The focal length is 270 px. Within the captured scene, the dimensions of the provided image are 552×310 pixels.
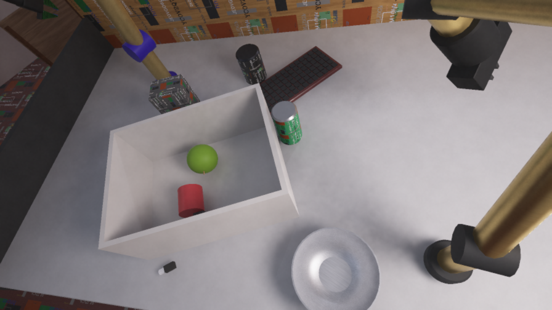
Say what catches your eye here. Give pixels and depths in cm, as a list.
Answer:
- plug (167, 268): 66.3 cm
- can (251, 63): 82.2 cm
- keyboard (299, 77): 85.9 cm
- cylinder (190, 200): 67.9 cm

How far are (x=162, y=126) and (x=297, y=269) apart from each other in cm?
48.6

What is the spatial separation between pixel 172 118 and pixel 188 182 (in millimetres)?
192

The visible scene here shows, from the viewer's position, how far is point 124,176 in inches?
26.88

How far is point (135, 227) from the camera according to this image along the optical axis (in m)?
0.66

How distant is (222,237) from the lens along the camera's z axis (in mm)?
669

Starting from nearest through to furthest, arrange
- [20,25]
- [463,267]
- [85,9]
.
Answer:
[463,267], [85,9], [20,25]

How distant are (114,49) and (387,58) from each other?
1.09 metres

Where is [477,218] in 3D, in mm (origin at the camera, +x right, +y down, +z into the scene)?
(436, 138, 591)

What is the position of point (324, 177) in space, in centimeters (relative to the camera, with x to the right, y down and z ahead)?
(12.7, 5.8, 70.5)

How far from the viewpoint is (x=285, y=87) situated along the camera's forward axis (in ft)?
2.79

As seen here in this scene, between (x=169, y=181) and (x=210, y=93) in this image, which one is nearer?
(x=169, y=181)

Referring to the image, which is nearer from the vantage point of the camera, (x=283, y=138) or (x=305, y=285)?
(x=305, y=285)

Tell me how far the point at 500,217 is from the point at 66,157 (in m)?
1.15

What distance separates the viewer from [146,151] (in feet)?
2.57

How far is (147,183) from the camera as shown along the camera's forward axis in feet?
2.54

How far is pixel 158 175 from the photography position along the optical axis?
809mm

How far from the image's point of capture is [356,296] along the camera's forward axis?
21.88 inches
